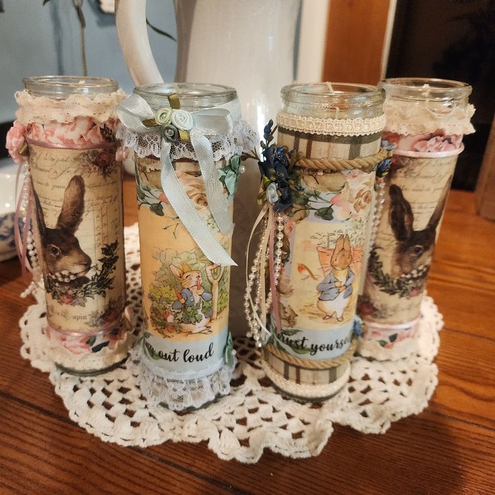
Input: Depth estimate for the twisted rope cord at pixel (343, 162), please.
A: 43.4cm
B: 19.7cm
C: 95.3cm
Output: A
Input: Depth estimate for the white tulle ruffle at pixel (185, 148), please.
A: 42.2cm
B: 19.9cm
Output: A
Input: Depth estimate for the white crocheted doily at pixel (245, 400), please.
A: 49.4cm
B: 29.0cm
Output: A
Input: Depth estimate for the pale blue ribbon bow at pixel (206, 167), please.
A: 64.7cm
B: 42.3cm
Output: B
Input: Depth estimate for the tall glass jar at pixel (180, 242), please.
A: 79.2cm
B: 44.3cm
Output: B
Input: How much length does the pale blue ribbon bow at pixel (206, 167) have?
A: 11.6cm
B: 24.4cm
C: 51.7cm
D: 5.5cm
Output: A
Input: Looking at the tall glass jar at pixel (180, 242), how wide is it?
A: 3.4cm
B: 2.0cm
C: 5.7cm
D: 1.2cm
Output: C
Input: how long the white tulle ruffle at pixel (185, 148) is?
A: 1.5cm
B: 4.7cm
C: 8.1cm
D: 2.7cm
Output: C
